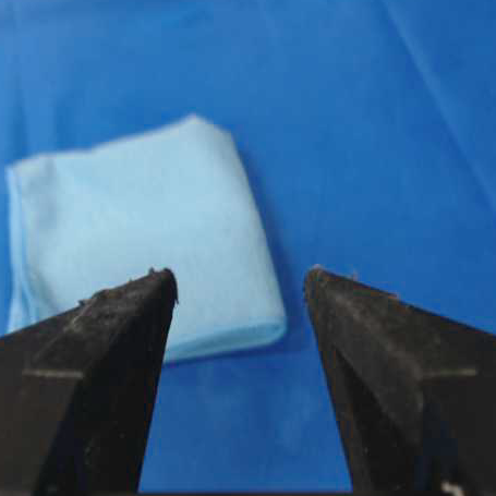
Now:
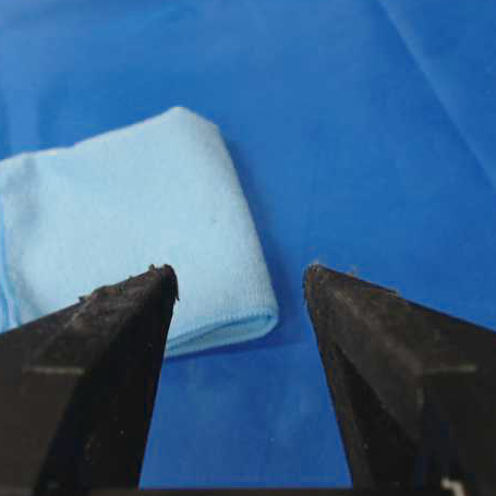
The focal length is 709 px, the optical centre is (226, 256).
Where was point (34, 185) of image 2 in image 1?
[52, 188]
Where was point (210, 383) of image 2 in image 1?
[220, 387]
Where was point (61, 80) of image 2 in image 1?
[77, 81]
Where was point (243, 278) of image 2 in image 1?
[253, 287]
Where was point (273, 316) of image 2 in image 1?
[281, 324]
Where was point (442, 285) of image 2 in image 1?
[440, 299]
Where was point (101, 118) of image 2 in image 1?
[117, 121]
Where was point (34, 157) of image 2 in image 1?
[53, 159]
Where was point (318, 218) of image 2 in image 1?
[325, 230]
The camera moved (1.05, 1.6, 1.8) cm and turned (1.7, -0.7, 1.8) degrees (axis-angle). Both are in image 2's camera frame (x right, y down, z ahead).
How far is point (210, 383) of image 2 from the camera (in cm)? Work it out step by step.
Match in image 1: (220, 387)
Lens distortion: small
Without the rotation = (220, 387) rotated by (-1.7, 0.7, -1.8) degrees = (233, 409)
Parallax in y = 409 - 383 = 26 px
Pixels from centre = 409 - 256 = 153 px
Depth = (focal length · move down - pixels from centre · move ahead) / parallax = (709 · 1.6 - 153 · 1.8) / 26 = (1134.4 - 275.4) / 26 = 859 / 26 = 33.0 cm
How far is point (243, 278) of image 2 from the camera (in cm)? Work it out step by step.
Match in image 1: (253, 287)
Lens distortion: small
Without the rotation = (253, 287) rotated by (-1.7, 0.7, -1.8) degrees = (263, 307)
Parallax in y = 307 - 278 = 29 px
Pixels from centre = 307 - 256 = 51 px
Depth = (focal length · move down - pixels from centre · move ahead) / parallax = (709 · 1.6 - 51 · 1.8) / 29 = (1134.4 - 91.8) / 29 = 1042.6 / 29 = 36.0 cm
